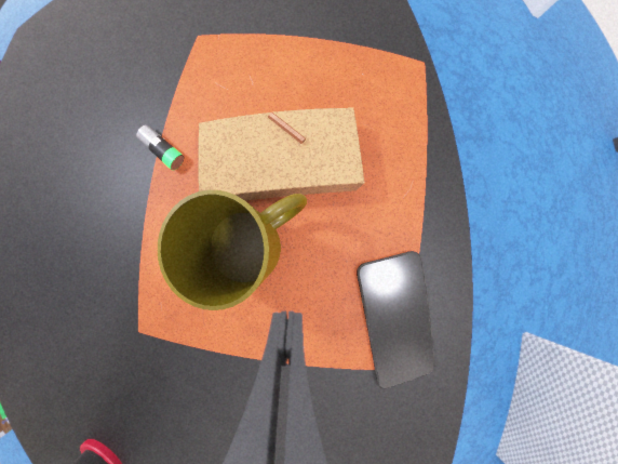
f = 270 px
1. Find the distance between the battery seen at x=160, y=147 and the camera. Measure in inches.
10.0
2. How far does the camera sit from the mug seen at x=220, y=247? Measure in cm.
26.8
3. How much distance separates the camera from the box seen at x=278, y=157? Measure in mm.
239
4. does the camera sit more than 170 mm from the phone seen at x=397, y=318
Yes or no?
Yes
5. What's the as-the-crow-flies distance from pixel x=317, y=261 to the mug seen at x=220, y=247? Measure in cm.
10.2
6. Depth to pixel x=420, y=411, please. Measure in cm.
27.4
